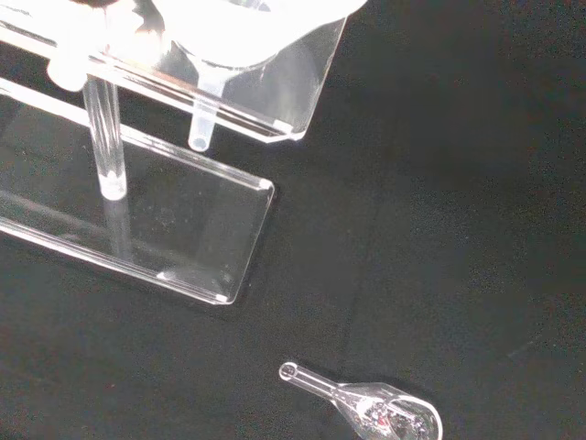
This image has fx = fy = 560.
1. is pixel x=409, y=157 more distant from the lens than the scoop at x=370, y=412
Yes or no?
yes
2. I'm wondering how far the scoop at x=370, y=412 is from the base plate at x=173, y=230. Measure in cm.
~17cm
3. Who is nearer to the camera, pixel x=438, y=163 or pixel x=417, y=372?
pixel x=417, y=372
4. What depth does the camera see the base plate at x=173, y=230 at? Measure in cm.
~37cm
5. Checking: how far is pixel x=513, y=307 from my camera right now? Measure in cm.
~41cm
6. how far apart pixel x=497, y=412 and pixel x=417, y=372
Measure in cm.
~6cm
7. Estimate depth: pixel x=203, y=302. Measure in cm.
~36cm
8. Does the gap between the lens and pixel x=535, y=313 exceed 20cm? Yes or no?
yes
